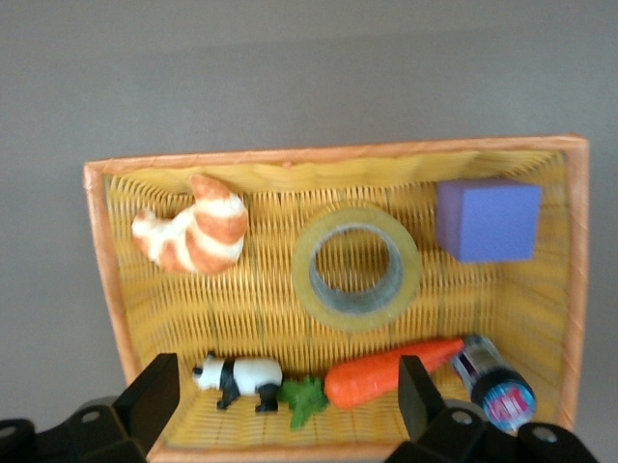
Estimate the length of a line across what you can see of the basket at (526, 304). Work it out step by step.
True size ≈ 40.0 cm
Edge pixels: (110, 314), (585, 289)
Apparent size = sqrt((585 - 110)^2 + (314 - 289)^2) = 476 px
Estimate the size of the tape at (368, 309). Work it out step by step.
True size ≈ 11.1 cm
Edge pixels: (292, 268), (421, 268)
Apparent size = 421 - 292 = 129 px
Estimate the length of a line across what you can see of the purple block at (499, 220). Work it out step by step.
True size ≈ 8.1 cm
Edge pixels: (436, 220), (537, 220)
Apparent size = 537 - 436 = 101 px
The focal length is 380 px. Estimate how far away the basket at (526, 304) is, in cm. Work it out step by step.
Distance = focal length * true size / apparent size = 380 * 40.0 / 476 = 31.9 cm
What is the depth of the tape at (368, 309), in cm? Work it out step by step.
Distance = focal length * true size / apparent size = 380 * 11.1 / 129 = 32.7 cm
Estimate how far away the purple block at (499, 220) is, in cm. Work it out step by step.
Distance = focal length * true size / apparent size = 380 * 8.1 / 101 = 30.5 cm
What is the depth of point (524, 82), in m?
0.336
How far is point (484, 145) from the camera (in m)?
0.288
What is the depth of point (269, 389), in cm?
36.3
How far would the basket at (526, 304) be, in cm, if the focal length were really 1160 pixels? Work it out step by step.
Distance = focal length * true size / apparent size = 1160 * 40.0 / 476 = 97.5 cm
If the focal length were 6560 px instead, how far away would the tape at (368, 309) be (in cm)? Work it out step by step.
Distance = focal length * true size / apparent size = 6560 * 11.1 / 129 = 564.5 cm
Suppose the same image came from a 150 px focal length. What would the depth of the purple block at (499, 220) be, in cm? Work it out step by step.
Distance = focal length * true size / apparent size = 150 * 8.1 / 101 = 12.0 cm
